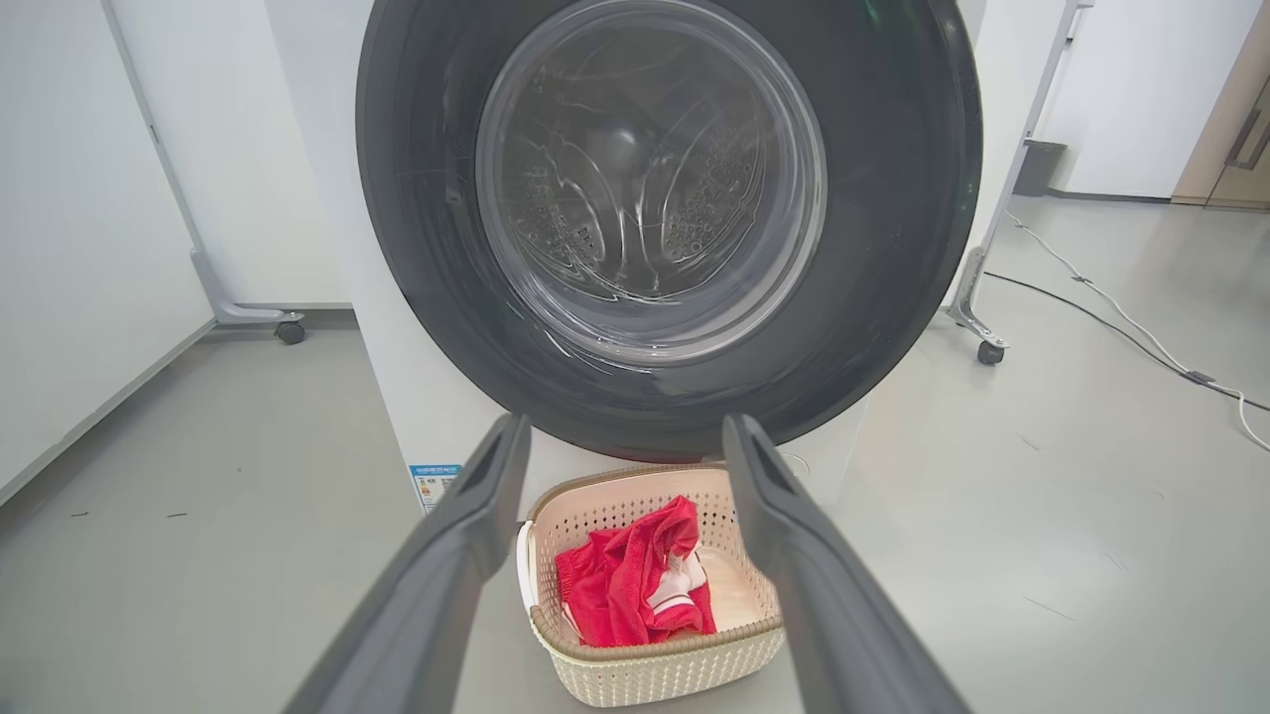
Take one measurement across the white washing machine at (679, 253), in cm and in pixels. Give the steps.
Physical span ≈ 53.9 cm
Edge pixels: (337, 253), (960, 253)
Apparent span = 960 - 337 = 623 px
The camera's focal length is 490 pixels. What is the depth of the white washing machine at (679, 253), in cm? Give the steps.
Depth = focal length · physical span / apparent span = 490 · 53.9 / 623 = 42.4 cm
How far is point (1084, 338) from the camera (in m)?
1.25
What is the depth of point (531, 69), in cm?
41.8
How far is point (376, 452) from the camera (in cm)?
83.7
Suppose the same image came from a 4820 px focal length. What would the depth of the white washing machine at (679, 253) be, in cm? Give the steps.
Depth = focal length · physical span / apparent span = 4820 · 53.9 / 623 = 417.0 cm
